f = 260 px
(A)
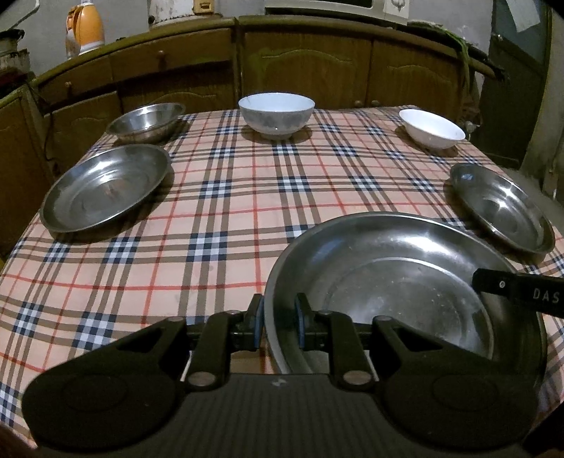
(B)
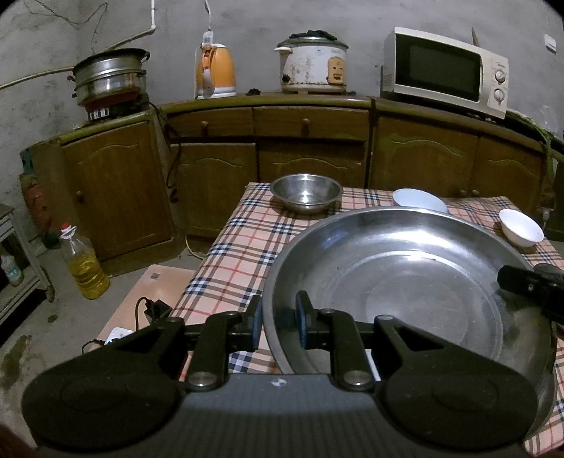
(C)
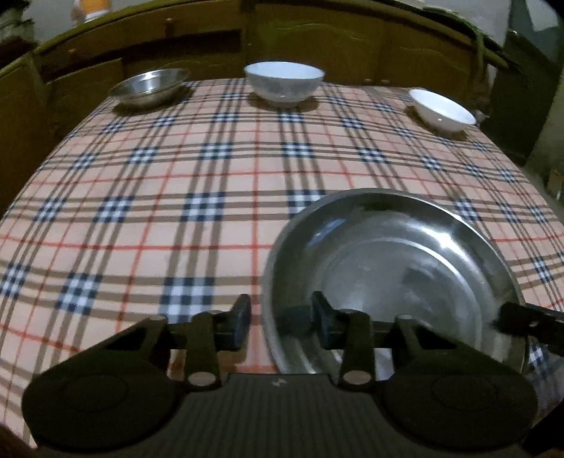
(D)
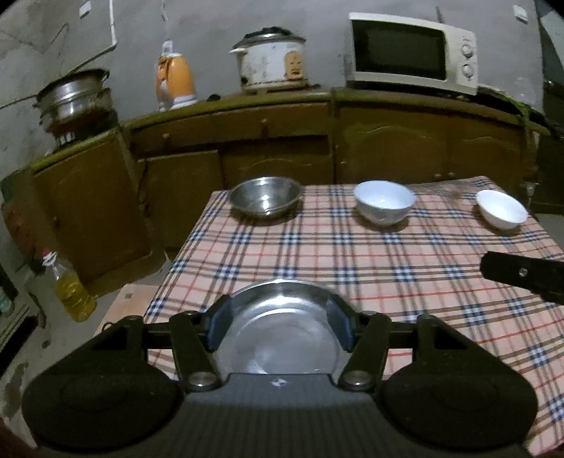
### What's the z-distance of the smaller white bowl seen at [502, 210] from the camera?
around 50.2 centimeters

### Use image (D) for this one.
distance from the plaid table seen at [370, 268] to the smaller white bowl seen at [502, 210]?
around 44.7 centimeters

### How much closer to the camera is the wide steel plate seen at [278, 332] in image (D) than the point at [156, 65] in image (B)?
82.0 centimeters

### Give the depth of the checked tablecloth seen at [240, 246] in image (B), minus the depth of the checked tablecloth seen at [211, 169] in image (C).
19.9 centimeters

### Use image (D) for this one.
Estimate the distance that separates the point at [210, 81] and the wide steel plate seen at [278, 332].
around 128.7 centimeters

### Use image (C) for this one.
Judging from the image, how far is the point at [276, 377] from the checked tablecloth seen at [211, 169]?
around 26.4 centimeters

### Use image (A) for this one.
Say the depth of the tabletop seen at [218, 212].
around 29.7 centimeters

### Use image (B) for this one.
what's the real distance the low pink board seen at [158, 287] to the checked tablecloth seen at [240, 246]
around 25.7 centimeters

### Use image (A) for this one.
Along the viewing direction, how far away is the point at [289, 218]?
around 28.7 centimeters

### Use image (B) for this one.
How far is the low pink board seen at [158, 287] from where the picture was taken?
around 57.9 centimeters

